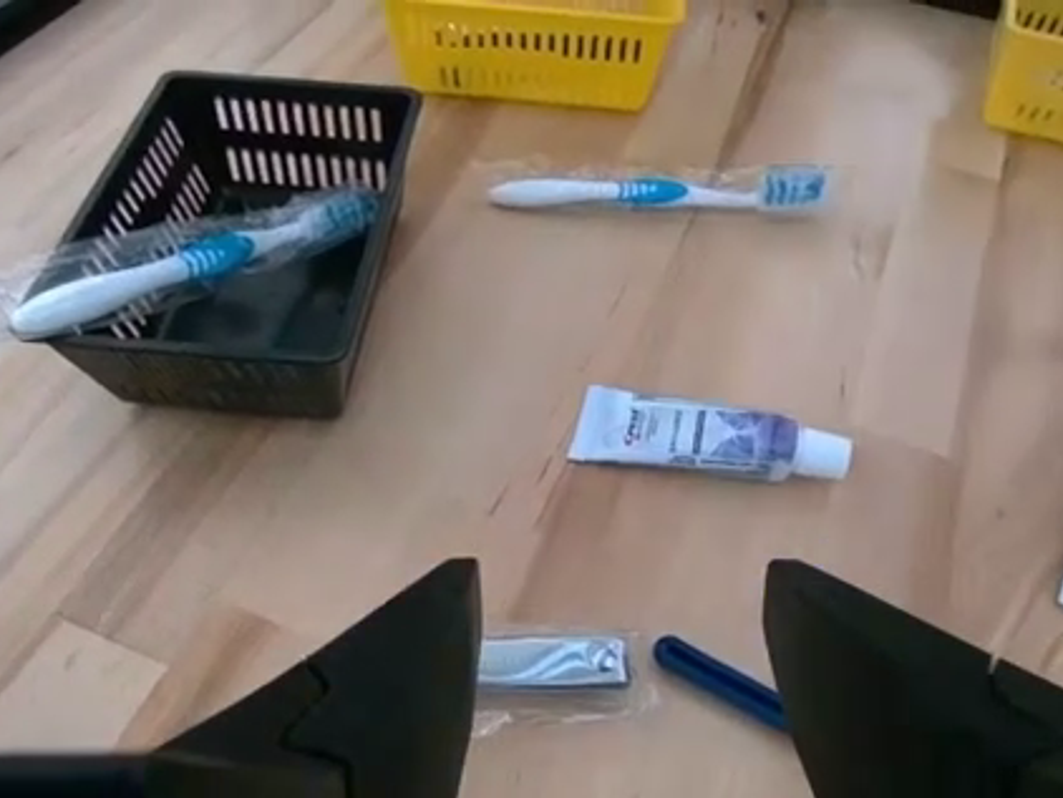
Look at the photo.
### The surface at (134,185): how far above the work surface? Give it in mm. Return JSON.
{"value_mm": 44}

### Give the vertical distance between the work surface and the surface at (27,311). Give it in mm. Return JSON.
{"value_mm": 61}

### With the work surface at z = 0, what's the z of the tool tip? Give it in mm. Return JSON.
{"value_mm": 154}

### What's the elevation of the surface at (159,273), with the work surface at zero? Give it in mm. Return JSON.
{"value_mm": 47}

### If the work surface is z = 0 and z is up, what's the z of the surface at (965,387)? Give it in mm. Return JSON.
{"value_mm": 0}

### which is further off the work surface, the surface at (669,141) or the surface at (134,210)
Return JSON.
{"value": "surface at (134,210)"}

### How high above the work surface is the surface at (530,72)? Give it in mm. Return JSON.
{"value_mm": 20}

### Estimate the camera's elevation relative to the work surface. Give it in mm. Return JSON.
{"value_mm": 255}

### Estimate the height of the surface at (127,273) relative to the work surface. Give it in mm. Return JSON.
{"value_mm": 52}

